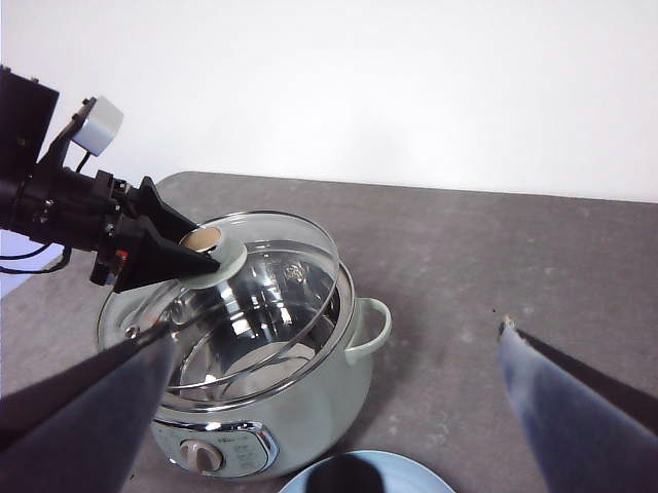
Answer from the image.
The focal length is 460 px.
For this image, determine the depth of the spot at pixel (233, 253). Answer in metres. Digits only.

0.461

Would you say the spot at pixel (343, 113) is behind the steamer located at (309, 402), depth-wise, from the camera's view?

Yes

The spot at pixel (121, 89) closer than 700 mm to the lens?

No

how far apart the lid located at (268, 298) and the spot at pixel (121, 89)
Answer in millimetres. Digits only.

698

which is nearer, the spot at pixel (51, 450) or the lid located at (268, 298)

spot at pixel (51, 450)

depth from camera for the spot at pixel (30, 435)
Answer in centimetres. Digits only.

7.5

